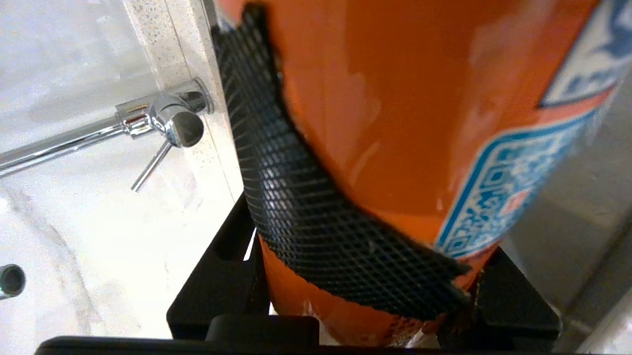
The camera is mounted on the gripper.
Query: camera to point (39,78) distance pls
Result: ~14.2 in
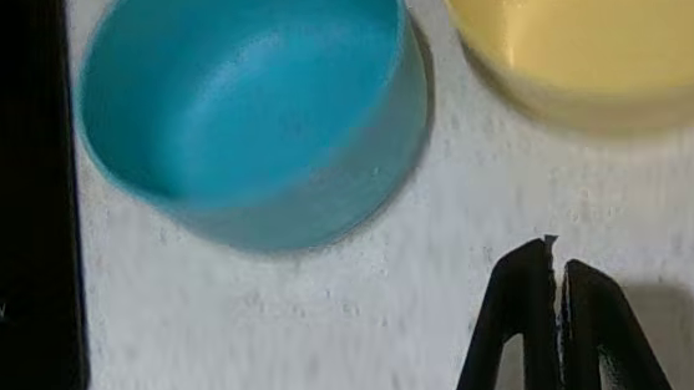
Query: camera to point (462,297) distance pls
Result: ~10.3 in
